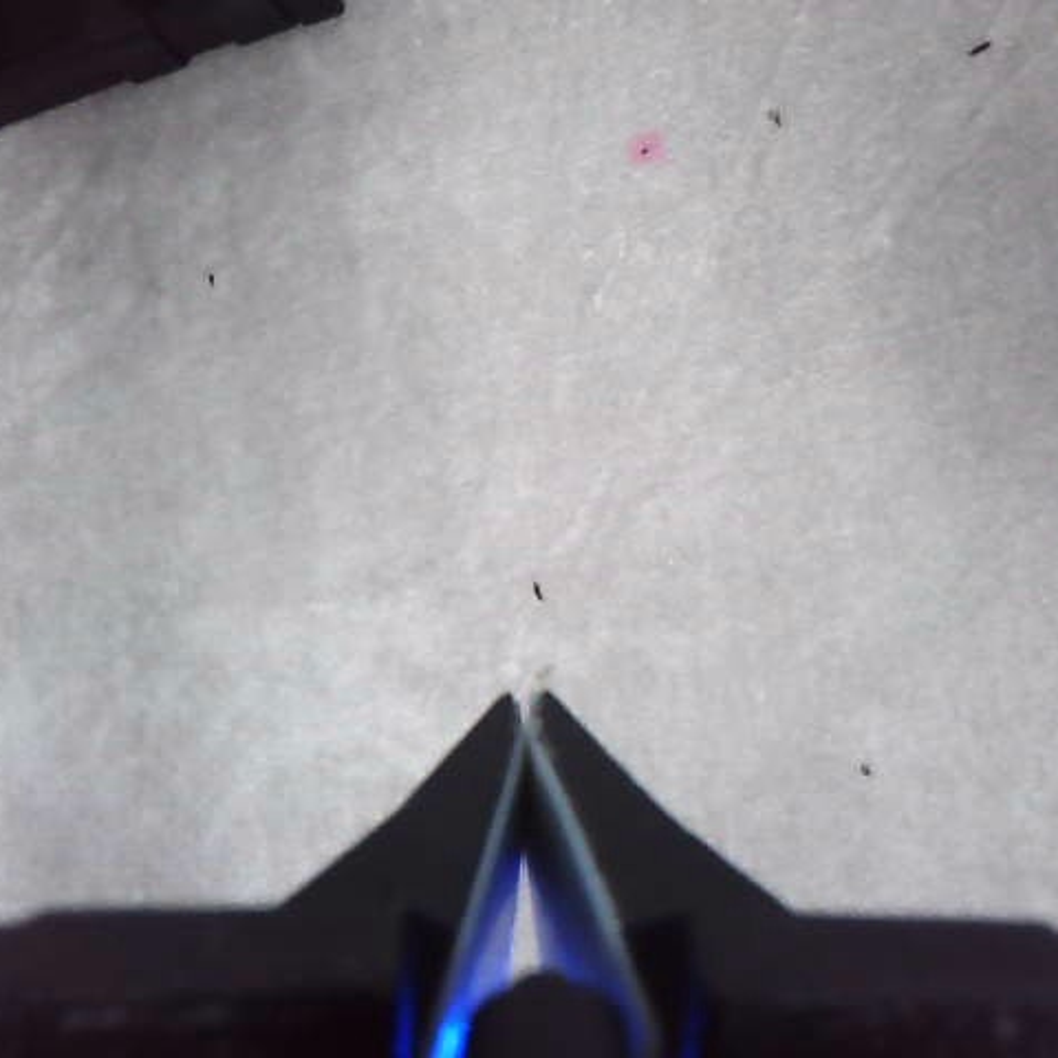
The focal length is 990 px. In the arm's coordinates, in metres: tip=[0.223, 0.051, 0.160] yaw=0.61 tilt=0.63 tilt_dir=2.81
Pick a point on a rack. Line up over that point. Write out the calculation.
Rack: pixel (27, 56)
Going straight down, the gripper lands at: (744, 687)
Offset right in the image ≈ -0.247 m
Offset up in the image ≈ 0.220 m
Image right, in the arm's axes = (cos(yaw), sin(yaw)) = (cos(0.61), sin(0.61)) = (0.820, 0.573)
Image up, in the arm's axes = (-sin(yaw), cos(yaw)) = (-0.573, 0.820)
Move = offset right * image right + offset up * image up = -0.247 * (0.820, 0.573) + 0.220 * (-0.573, 0.820) = (-0.329, 0.039) m
Goal = tip + move = (0.223, 0.051) + (-0.329, 0.039) = (-0.106, 0.090) m
Distance to move = sqrt((-0.329)^2 + 0.039^2) = 0.331 m
Lined up before moving (within 0.02 m)? 0.331 >= 0.02, so no
